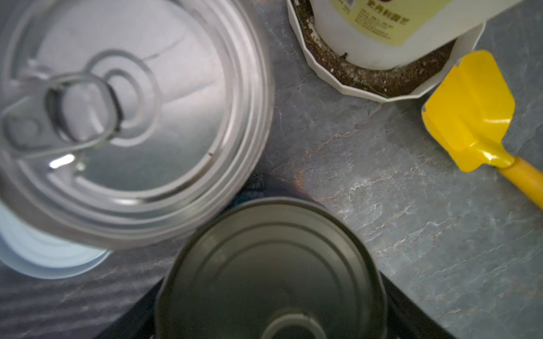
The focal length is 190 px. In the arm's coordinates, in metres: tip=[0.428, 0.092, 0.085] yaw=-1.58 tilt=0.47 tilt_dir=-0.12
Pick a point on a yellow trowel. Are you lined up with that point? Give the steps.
Yellow trowel: at (468, 111)
Where the gripper would land: (274, 273)
Offset right in the image ~ 0.165 m
Offset up in the image ~ 0.094 m
Image right, in the arm's axes = (cos(yaw), sin(yaw)) = (cos(-1.58), sin(-1.58)) = (-0.009, -1.000)
Image up, in the arm's axes = (-sin(yaw), cos(yaw)) = (1.000, -0.009)
Move = offset right * image right + offset up * image up = 0.165 * (-0.009, -1.000) + 0.094 * (1.000, -0.009) = (0.093, -0.166) m
Target = tip + move = (0.428, 0.092) + (0.093, -0.166) = (0.521, -0.074) m
Length of the move = sqrt(0.093**2 + (-0.166)**2) = 0.190 m
Lined up (within 0.02 m)? 0.190 >= 0.02, so no
